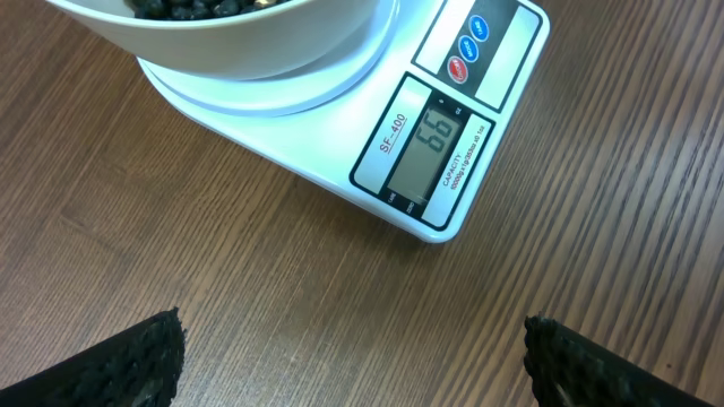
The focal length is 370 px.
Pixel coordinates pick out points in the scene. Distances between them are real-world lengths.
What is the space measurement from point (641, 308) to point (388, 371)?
0.143 metres

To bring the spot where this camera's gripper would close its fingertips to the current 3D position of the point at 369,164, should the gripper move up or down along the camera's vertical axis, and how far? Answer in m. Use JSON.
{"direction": "up", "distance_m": 0.054}

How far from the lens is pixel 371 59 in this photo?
0.183 metres

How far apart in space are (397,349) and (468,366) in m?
0.038

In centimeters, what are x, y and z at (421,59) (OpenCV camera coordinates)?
(3.1, -7.8, 19.5)

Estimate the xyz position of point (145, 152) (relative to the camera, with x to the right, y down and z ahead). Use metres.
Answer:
(-0.122, -0.030, 0.205)

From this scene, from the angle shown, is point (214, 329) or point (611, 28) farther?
point (611, 28)

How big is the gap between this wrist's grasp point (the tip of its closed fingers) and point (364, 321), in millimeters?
101

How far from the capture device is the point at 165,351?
0.285 ft

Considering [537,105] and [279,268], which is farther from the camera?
[537,105]

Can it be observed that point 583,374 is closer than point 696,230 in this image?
Yes

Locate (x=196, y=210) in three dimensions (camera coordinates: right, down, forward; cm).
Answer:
(-9.1, 0.3, 20.0)

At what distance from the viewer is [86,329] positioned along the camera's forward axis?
0.187m

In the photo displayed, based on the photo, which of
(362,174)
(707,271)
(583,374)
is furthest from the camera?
(707,271)

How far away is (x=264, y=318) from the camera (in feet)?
0.626

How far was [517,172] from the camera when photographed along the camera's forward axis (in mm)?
209

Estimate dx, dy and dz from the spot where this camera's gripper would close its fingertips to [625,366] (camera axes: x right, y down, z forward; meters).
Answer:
(0.050, -0.003, -0.027)

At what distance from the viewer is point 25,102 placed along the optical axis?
0.208m

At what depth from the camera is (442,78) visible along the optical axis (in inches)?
7.70

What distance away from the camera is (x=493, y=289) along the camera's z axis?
0.197 metres

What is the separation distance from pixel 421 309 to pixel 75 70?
24.1 cm

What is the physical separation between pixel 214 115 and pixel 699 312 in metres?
0.280

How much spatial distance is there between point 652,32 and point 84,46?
13.72 inches

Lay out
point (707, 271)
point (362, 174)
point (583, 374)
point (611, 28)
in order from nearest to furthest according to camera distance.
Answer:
point (583, 374) < point (362, 174) < point (707, 271) < point (611, 28)

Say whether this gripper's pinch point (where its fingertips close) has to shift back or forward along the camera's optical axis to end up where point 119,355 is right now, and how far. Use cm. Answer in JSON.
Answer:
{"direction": "back", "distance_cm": 2.4}

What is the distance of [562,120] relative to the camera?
0.216 metres
